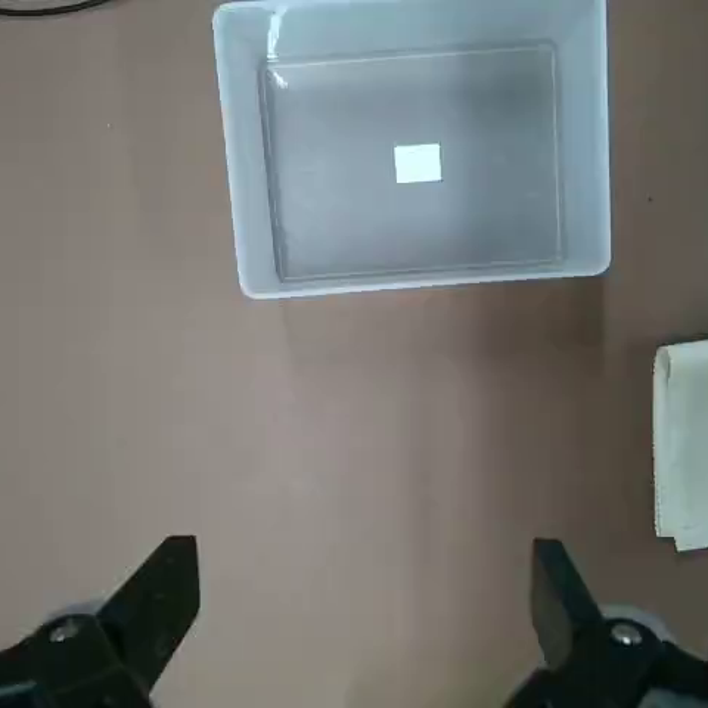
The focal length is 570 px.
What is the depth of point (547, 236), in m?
0.591
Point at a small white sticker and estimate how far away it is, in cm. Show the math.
Position in the image: (418, 164)
Edges: (394, 164), (440, 162)
Apparent span = √((440 − 394)² + (164 − 162)²) = 46 px
Actual span ≈ 4.6 cm
Depth = focal length × actual span / apparent span = 570 × 4.6 / 46 = 57.0 cm
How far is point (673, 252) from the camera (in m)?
0.590
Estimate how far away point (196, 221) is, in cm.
58.6
